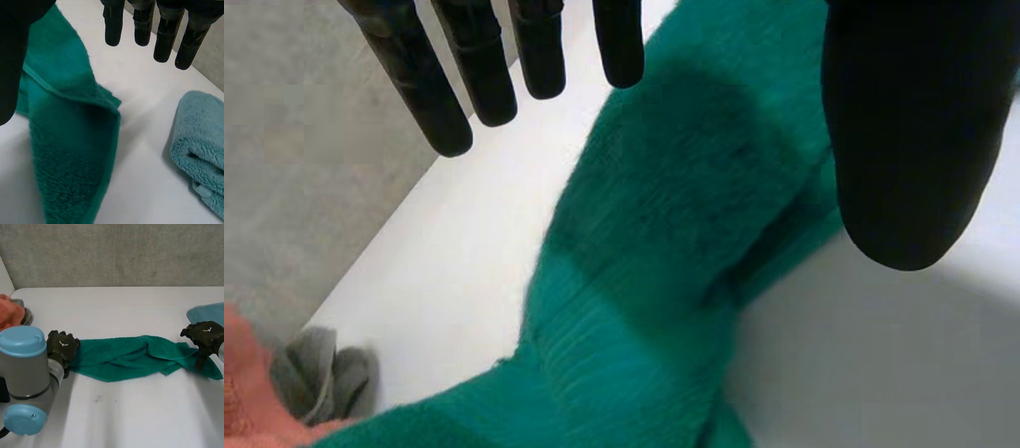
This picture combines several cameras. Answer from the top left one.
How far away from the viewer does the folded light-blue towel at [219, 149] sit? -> about 7.7 in
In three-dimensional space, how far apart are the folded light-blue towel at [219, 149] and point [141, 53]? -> about 12.1 in
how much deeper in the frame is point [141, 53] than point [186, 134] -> about 9.2 in
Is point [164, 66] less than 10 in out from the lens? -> no
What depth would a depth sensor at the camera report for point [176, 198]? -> about 8.0 in
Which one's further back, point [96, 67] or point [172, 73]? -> point [172, 73]
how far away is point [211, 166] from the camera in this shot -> about 7.9 in
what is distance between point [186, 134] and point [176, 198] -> about 2.8 in
